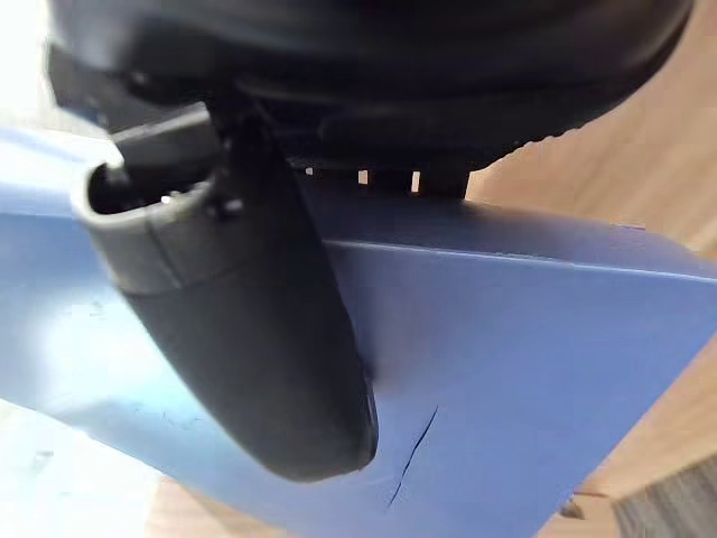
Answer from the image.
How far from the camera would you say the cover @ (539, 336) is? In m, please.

0.07 meters

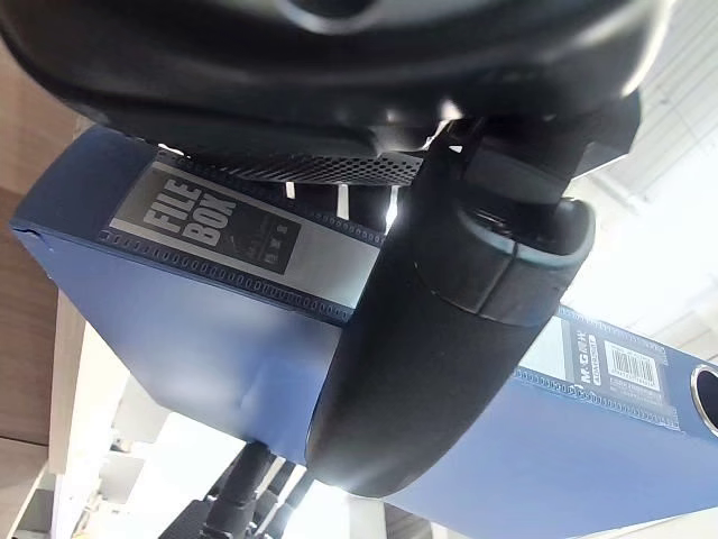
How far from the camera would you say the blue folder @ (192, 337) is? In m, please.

0.11 meters

